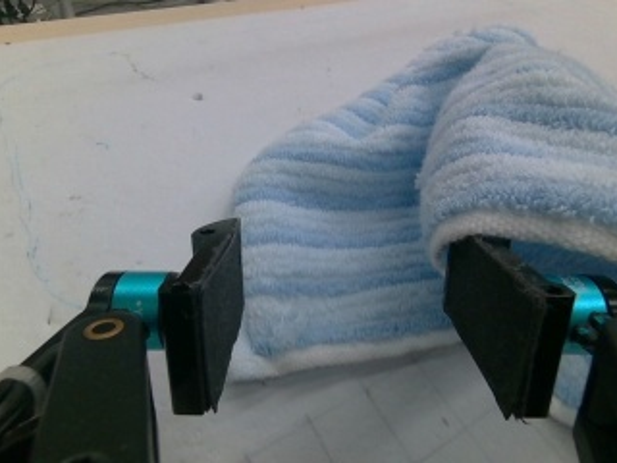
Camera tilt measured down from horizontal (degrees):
48
